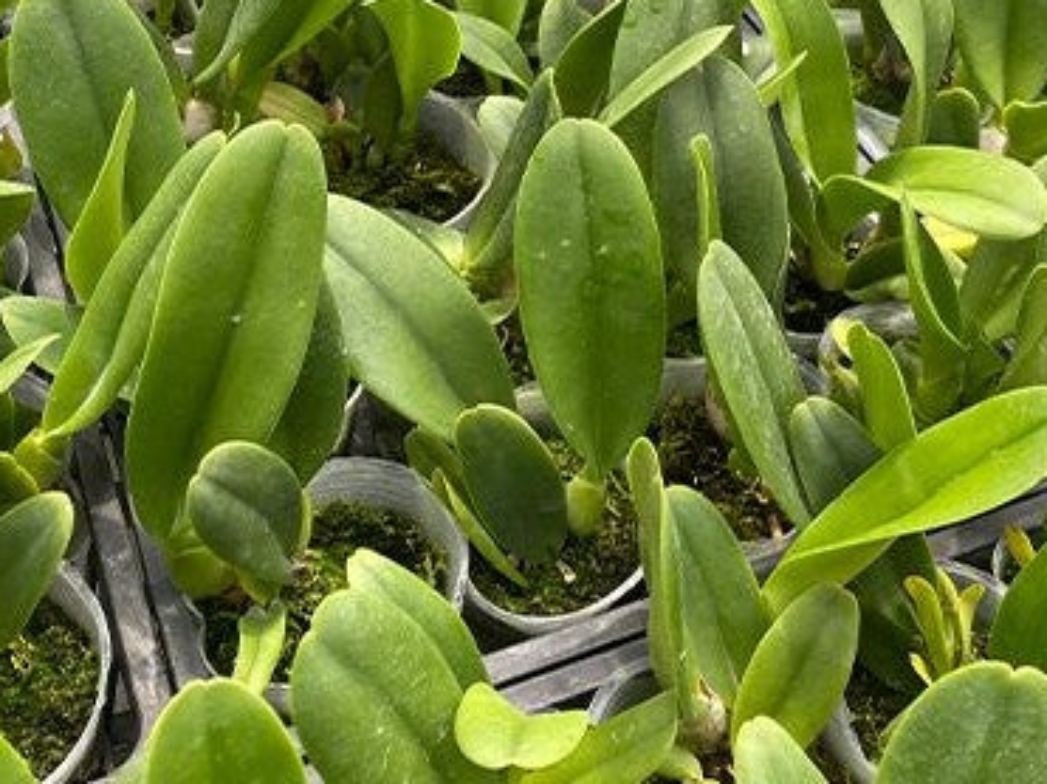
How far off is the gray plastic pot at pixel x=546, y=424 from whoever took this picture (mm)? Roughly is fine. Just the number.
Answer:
841
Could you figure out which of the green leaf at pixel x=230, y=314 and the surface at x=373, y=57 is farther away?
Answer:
surface at x=373, y=57
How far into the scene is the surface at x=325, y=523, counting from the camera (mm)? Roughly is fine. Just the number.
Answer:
836
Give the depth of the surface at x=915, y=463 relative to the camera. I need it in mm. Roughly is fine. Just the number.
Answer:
728
